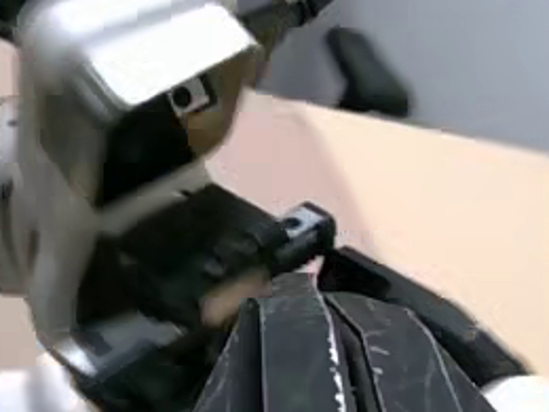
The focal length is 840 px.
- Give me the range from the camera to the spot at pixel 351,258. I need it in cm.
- 22.0cm
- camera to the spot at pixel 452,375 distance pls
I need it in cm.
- 7.3cm
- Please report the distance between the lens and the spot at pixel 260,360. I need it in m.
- 0.073m
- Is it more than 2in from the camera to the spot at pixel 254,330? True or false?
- true
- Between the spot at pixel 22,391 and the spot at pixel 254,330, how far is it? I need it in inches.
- 12.4in
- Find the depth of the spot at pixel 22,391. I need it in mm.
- 365mm
